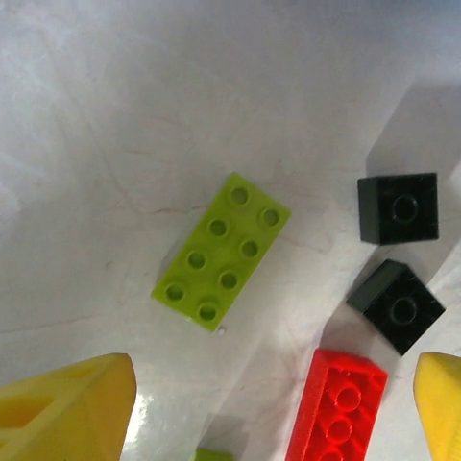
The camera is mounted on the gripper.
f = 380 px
Operator: If the image is cropped to the columns between its right edge and the lime brick at column 221, row 252's center, is the black bricks's center inside the crop?
Options: yes | no
Robot: yes
Operator: Along the image's horizontal, which way should someone push the lime brick at column 221, row 252 to move it toward the red brick at column 339, row 408, left or right?
Options: right | left
Robot: right
